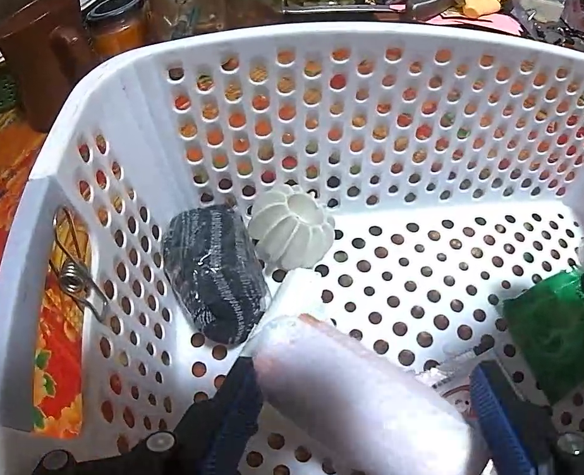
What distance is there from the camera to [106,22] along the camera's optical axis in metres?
0.289

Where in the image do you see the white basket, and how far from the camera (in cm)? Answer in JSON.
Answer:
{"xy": [60, 217], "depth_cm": 10.8}

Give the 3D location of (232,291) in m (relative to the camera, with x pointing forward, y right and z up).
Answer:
(0.169, -0.026, -0.023)

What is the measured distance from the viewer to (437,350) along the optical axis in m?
0.180

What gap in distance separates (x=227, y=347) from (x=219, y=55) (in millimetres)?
135

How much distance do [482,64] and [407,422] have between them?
15.9cm

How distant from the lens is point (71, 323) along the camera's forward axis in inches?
8.29

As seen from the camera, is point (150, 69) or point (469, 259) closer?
point (150, 69)

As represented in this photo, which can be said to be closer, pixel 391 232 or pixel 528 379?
pixel 528 379

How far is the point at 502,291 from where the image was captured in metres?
0.195

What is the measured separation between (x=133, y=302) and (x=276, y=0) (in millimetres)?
317

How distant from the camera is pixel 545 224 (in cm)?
22.1

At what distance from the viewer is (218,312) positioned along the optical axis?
167 millimetres

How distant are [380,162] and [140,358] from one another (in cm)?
15.2

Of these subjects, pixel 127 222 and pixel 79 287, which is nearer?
pixel 79 287

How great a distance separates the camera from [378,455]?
9.1 cm

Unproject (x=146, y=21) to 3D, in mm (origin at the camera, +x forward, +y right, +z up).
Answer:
(310, -145, 202)

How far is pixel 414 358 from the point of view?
0.179m
